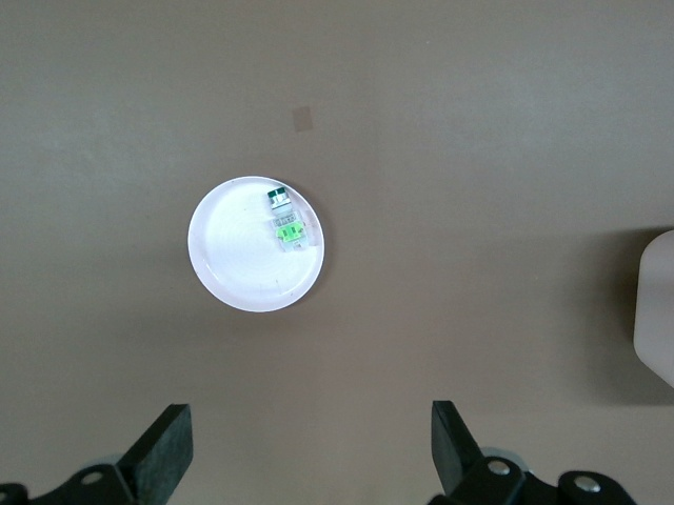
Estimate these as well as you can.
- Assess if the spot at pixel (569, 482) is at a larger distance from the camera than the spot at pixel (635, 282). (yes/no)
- No.
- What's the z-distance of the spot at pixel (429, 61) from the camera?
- Approx. 19.9 inches.
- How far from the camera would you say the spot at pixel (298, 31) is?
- Approx. 20.0 inches.
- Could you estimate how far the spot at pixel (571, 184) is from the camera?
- Approx. 20.7 inches.
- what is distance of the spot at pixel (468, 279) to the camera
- Approx. 21.9 inches.
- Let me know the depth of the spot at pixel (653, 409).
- Approx. 22.8 inches.
